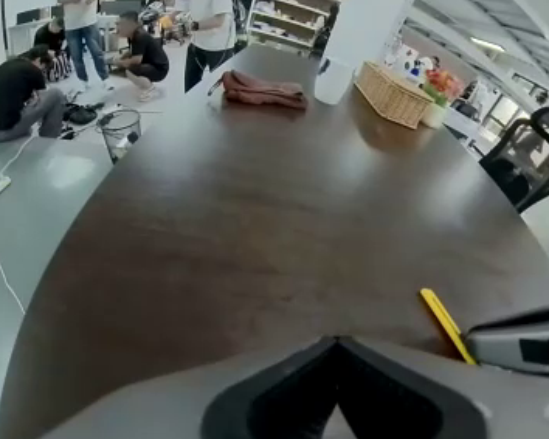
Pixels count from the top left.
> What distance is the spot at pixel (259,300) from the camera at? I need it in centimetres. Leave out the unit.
17.1
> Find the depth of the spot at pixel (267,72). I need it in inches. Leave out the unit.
21.7
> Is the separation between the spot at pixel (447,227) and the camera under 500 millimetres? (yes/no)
yes
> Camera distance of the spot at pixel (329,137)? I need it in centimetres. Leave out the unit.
37.3
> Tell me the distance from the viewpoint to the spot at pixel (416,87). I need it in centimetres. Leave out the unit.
51.7
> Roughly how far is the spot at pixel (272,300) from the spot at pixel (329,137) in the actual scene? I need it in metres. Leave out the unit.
0.297
